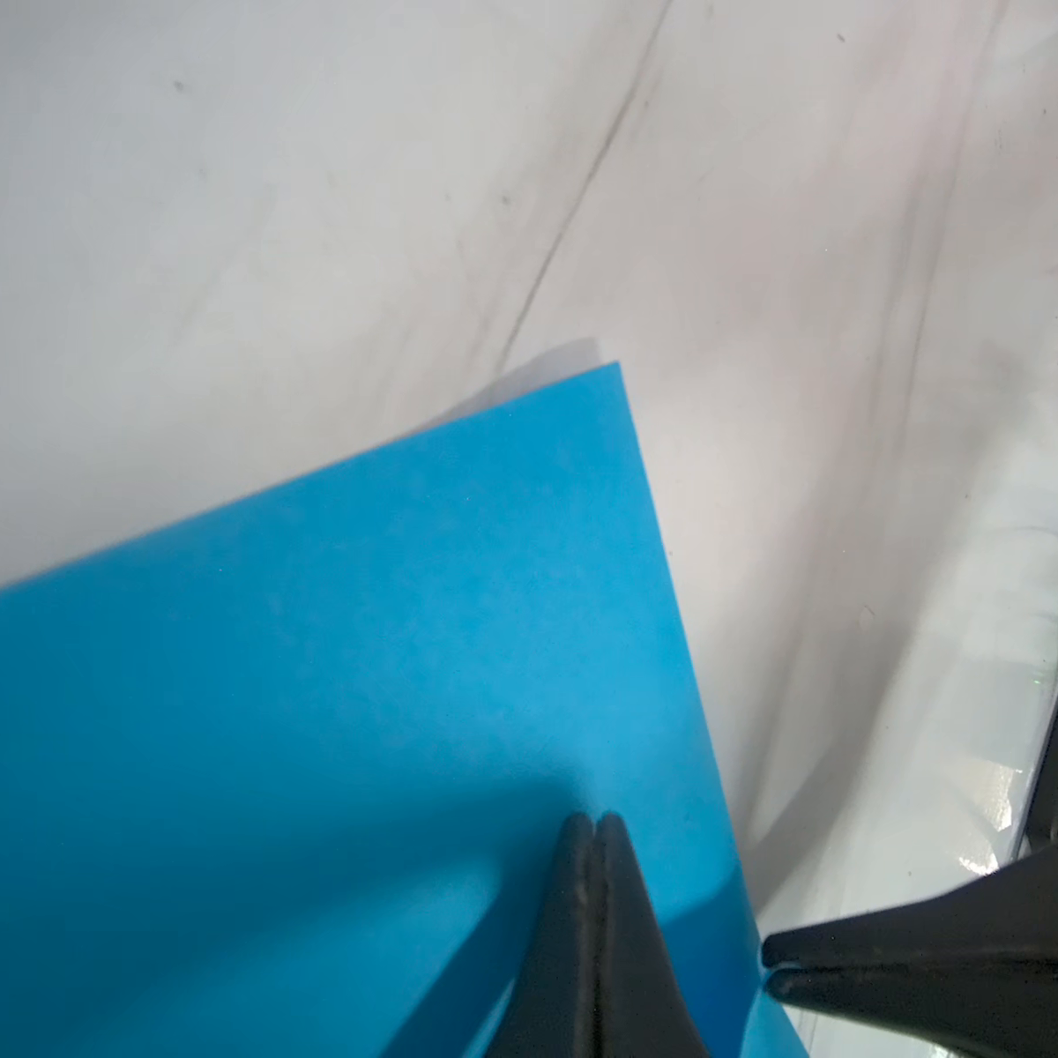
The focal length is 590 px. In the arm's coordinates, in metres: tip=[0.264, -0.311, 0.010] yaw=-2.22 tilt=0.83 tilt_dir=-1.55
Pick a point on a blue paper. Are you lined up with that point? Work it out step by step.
Blue paper: pixel (169, 806)
Where the gripper would land if it went straight down: (568, 844)
Offset right in the picture ≈ -0.054 m
Offset up in the picture ≈ 0.022 m
Picture right, in the arm's axes = (cos(yaw), sin(yaw)) = (cos(-2.22), sin(-2.22)) = (-0.605, -0.797)
Picture up, in the arm's axes = (-sin(yaw), cos(yaw)) = (0.797, -0.605)
Move = offset right · picture right + offset up · picture up = -0.054 · (-0.605, -0.797) + 0.022 · (0.797, -0.605) = (0.050, 0.030) m
New position = tip + move = (0.264, -0.311) + (0.050, 0.030) = (0.314, -0.281) m
Distance to move = √(0.050² + 0.030²) = 0.058 m
Lined up (within 0.02 m)? 0.058 ≥ 0.02, so no
